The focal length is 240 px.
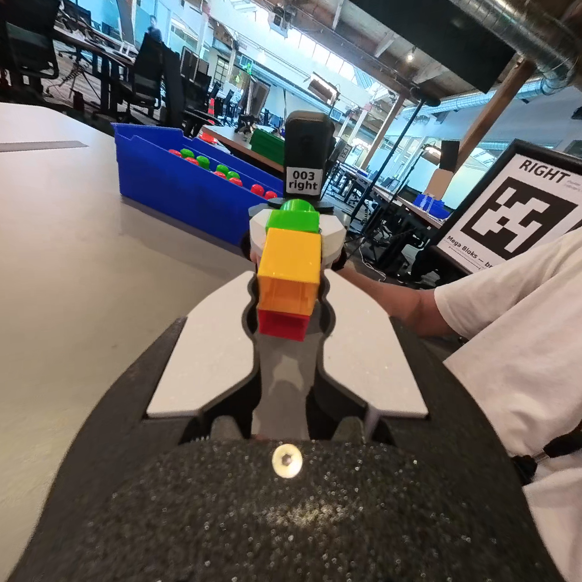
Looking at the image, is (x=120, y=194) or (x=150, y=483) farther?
(x=120, y=194)

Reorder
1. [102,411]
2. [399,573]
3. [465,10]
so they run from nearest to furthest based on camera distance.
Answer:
[399,573], [102,411], [465,10]

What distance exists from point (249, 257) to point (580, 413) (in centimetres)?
40.0

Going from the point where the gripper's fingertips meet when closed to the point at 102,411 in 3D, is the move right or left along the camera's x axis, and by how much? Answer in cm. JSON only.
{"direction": "left", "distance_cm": 4.6}

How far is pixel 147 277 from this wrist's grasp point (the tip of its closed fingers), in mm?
223

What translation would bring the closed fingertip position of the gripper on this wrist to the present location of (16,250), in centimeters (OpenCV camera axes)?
(-26.9, -3.0, 9.7)

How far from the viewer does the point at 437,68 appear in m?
4.45

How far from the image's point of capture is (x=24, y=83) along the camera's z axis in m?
2.32

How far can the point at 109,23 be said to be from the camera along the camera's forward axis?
411.1 cm

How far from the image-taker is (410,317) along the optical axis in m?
0.46

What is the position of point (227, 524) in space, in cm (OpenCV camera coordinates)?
(-1.1, 3.9, 4.1)

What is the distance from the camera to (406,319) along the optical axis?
454mm

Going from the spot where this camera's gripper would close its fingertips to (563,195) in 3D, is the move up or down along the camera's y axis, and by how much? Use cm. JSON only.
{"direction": "up", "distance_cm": 19.2}

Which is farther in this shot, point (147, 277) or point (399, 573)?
point (147, 277)

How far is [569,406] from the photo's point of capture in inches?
10.91

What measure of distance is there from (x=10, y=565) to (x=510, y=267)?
584 millimetres

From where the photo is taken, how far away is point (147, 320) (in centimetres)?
24.3

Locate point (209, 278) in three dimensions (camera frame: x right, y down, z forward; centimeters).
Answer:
(-11.2, -1.8, 33.8)

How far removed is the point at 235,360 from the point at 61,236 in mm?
332

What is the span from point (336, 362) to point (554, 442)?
1.206 feet

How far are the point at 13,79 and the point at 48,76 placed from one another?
480 mm

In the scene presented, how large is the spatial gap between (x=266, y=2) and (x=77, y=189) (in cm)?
727.5

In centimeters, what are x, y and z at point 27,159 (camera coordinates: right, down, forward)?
(-40.4, -20.2, 37.4)

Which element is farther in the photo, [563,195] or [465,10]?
[465,10]

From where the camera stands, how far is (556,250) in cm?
35.6

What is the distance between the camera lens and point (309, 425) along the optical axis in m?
0.23

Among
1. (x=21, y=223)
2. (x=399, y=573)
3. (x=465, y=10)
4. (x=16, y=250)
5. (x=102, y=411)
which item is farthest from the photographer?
(x=465, y=10)
